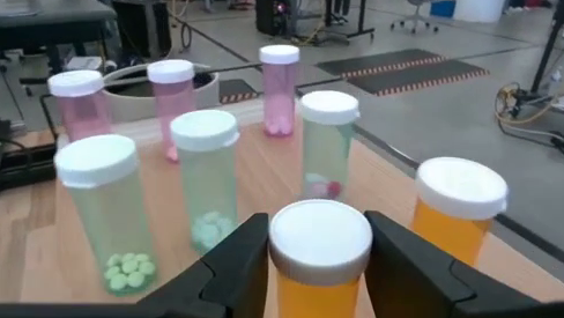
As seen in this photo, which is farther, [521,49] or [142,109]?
[521,49]

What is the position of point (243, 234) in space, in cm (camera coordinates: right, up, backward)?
(-0.9, -1.8, -8.8)

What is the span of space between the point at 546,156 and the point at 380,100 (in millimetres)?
1179

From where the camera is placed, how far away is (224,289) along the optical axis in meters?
0.06

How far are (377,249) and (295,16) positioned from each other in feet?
16.49

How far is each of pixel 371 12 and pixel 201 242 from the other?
5.96 meters

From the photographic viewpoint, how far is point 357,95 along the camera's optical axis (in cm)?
304.8

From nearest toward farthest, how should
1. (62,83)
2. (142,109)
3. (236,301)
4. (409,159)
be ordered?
1. (236,301)
2. (62,83)
3. (142,109)
4. (409,159)

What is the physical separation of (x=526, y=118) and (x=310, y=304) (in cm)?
303.1

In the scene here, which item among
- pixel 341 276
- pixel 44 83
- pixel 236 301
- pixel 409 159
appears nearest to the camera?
pixel 236 301

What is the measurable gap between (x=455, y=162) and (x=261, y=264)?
0.250ft

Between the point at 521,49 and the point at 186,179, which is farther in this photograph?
the point at 521,49

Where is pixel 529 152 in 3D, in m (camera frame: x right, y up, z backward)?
(1.499, 0.041, -2.251)

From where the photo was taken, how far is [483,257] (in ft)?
0.56

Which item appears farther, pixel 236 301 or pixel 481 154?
pixel 481 154

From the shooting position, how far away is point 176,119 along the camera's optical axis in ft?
0.51

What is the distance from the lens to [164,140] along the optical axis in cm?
24.0

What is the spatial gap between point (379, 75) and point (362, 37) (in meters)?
1.46

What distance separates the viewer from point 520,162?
7.032ft

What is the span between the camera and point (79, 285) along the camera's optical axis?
338 millimetres

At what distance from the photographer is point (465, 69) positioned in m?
3.63

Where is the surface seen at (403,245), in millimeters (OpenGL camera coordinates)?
(26, -19, -81)

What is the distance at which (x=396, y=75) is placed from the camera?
348.5cm
